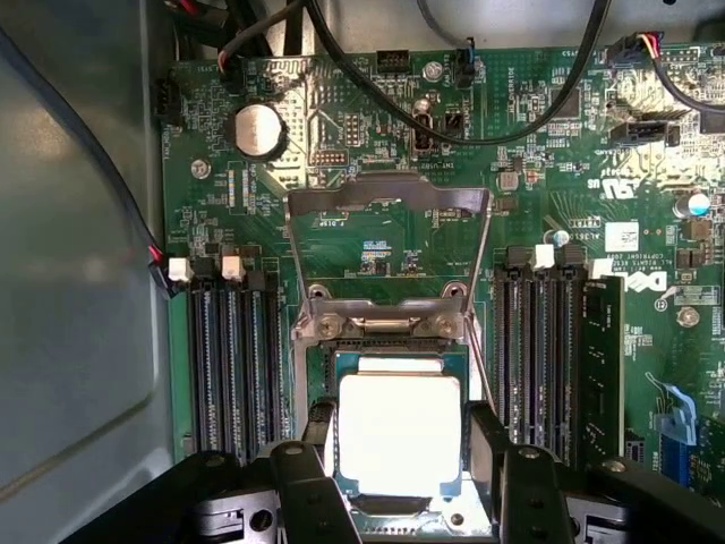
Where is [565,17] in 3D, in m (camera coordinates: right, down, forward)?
(0.086, -0.109, 0.186)

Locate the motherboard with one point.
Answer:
(374,255)

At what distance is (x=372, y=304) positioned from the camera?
0.586ft

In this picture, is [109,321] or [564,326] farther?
[564,326]

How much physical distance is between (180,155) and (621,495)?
182 mm

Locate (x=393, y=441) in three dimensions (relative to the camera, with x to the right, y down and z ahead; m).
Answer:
(0.010, 0.053, 0.143)

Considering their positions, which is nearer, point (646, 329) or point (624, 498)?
point (624, 498)

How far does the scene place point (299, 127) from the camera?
0.585 feet

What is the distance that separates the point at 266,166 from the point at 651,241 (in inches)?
6.16

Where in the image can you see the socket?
[397, 343]

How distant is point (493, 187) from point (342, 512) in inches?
5.40

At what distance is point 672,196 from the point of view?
0.572 ft

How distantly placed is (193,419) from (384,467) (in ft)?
0.284

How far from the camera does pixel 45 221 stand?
120 millimetres

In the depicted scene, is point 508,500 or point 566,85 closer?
point 508,500

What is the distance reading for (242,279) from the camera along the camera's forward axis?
169 millimetres

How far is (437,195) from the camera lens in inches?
5.02

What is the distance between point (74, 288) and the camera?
13.1cm

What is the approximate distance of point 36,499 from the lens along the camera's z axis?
115 millimetres
